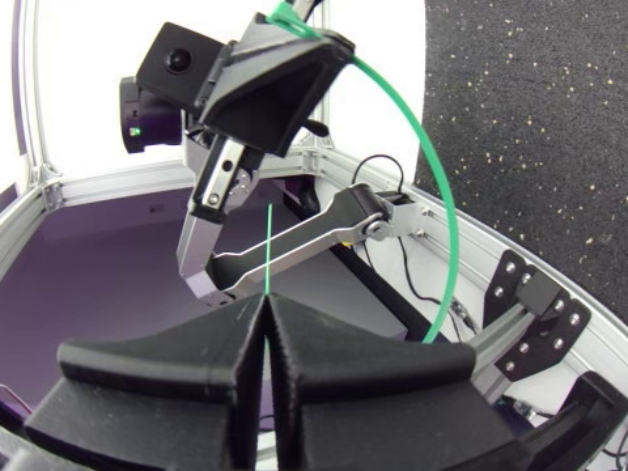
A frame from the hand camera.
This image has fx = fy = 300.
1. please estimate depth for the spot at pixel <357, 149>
around 67.8 cm
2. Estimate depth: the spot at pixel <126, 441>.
around 3.8 cm
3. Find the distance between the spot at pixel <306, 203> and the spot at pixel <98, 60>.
around 71.8 cm
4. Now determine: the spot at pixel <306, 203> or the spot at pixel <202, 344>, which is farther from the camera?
the spot at pixel <306, 203>
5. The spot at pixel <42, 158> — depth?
around 46.9 cm
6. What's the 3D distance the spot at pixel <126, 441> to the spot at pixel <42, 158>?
around 77.5 cm
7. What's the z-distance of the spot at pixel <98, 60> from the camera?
around 45.7 cm
